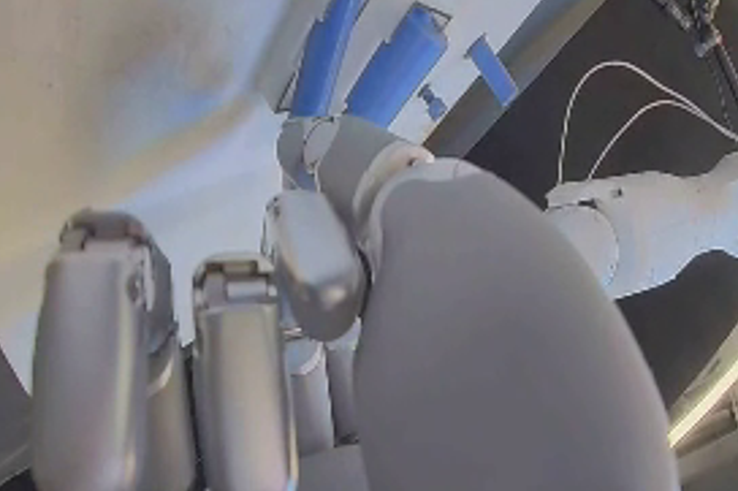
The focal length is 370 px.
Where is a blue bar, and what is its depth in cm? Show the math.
Pixel: (419, 42)
Opposite edges: (376, 51), (419, 84)
Apparent span = √((419 - 376)² + (84 - 51)²) = 54 px
True span ≈ 2.2 cm
Depth = focal length · true span / apparent span = 370 · 2.2 / 54 = 15.1 cm
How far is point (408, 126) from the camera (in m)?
0.297
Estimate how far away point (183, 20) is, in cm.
8.9
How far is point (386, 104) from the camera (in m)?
0.157
